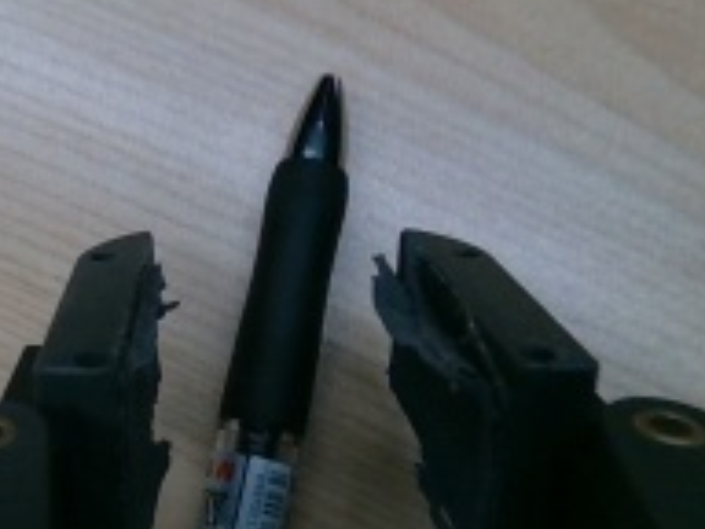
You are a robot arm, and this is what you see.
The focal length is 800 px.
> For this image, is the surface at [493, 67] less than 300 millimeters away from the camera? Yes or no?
Yes
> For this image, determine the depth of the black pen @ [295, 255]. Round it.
5 inches
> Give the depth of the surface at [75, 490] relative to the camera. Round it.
3 inches
